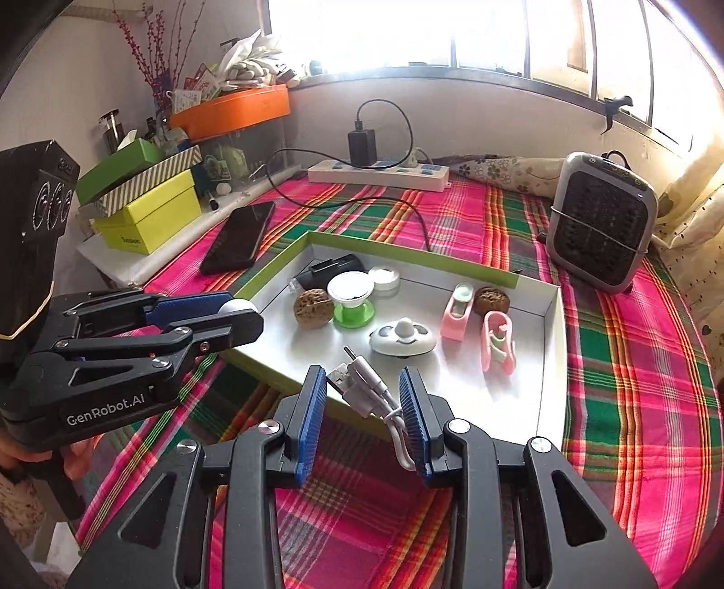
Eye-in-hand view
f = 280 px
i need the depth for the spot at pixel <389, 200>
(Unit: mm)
Around 392 mm.
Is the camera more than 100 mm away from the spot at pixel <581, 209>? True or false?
True
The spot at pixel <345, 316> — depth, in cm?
Approximately 21.8 cm.
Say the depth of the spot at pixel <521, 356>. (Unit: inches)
Maybe 7.2 in.
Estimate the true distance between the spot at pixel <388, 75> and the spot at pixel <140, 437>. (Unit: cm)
That's roughly 66.5 cm.
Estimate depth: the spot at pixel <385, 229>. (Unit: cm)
32.9 cm, roughly.
